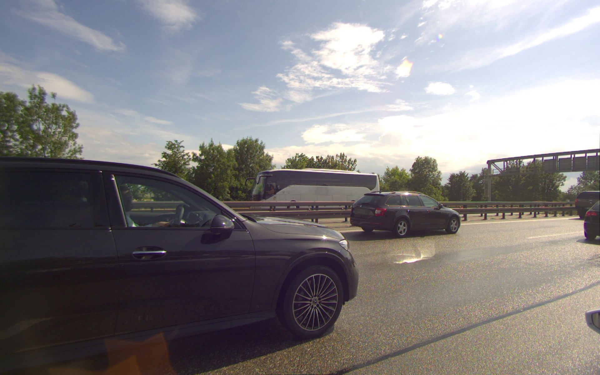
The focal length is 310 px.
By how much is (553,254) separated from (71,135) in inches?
1463

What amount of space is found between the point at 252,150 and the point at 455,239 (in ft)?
114

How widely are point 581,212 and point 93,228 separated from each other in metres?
13.7

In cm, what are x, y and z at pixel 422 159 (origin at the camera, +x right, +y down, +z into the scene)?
(2199, -529, 5625)

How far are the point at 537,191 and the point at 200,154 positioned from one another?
263 ft

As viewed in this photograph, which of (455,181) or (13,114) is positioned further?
(455,181)

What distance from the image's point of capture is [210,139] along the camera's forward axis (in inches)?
1392

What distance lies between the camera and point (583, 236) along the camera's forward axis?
1043 centimetres

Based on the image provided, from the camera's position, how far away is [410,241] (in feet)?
28.9

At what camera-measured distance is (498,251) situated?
7586 mm

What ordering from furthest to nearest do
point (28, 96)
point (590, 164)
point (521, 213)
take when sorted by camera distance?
1. point (590, 164)
2. point (28, 96)
3. point (521, 213)

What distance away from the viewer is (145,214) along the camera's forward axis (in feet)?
12.3

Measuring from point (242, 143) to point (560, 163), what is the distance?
4823 cm

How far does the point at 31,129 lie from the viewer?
1064 inches

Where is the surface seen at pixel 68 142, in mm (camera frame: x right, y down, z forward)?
(-24156, -4684, 31858)

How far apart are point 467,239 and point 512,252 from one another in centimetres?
203

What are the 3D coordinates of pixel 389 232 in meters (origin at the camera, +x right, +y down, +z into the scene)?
(2.77, 1.30, 9.78)

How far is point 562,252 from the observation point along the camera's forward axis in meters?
7.68

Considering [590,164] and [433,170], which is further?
[433,170]

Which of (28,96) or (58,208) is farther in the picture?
(28,96)

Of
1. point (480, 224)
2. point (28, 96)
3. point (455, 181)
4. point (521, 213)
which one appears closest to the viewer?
point (480, 224)

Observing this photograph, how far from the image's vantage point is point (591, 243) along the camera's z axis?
9.17m

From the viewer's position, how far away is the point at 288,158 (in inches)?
2084
